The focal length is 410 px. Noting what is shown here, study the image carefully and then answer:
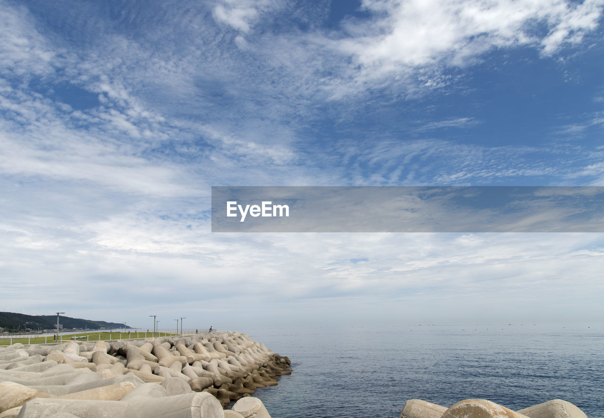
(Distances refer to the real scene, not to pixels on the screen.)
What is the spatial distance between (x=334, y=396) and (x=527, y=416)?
2396cm

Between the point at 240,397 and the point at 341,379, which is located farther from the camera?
the point at 341,379

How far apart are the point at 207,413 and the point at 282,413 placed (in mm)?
20492

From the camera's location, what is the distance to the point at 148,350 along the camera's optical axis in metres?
25.0

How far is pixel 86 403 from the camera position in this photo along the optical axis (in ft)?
24.2

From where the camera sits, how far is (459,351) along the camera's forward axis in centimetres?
6738

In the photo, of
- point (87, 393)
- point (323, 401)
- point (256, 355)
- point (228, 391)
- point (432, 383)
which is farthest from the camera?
point (256, 355)

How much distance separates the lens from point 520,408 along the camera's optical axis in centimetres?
2534

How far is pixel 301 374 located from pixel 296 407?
15.7 meters

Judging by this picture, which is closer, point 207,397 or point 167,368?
point 207,397

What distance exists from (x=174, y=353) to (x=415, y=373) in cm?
2529

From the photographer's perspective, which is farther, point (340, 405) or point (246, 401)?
point (340, 405)

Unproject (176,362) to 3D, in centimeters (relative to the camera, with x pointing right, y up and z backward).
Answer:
(-720, -882, -2345)

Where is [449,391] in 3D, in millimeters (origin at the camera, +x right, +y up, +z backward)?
(11306, -13983, -31297)

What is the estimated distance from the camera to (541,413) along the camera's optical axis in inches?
340

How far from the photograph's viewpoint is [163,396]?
8.91 meters

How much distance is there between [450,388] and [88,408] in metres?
31.8

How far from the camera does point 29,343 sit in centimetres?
3000

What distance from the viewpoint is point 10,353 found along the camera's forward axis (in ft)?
62.3

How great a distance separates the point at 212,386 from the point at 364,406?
33.3 feet

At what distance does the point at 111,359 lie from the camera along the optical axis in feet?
66.3

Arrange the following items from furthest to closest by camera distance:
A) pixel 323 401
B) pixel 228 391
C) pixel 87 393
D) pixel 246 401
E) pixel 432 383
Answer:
pixel 432 383
pixel 323 401
pixel 228 391
pixel 246 401
pixel 87 393

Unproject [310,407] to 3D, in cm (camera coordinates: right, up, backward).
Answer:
(54, -1302, -2678)
